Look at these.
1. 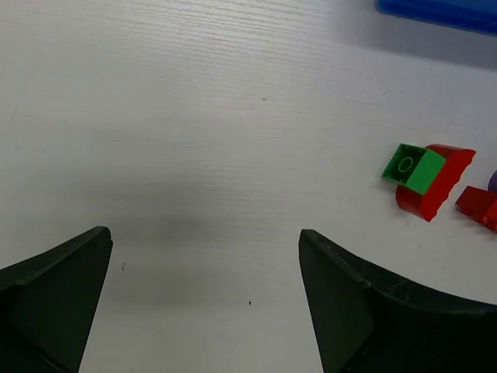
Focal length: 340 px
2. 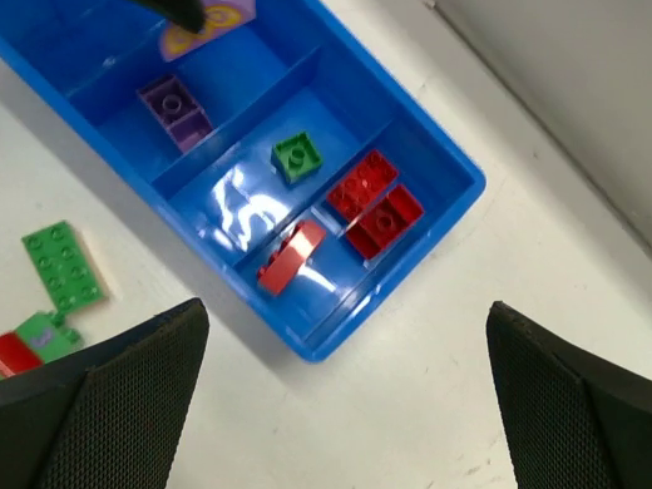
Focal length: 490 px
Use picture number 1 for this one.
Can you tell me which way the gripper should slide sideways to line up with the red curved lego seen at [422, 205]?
right
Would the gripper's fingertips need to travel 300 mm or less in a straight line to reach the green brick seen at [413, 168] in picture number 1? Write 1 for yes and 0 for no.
1
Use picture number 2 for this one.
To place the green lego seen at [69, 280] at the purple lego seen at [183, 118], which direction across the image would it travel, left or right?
right
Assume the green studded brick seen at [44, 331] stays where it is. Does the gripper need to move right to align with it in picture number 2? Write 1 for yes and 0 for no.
0
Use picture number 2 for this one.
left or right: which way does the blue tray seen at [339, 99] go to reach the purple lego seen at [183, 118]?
left
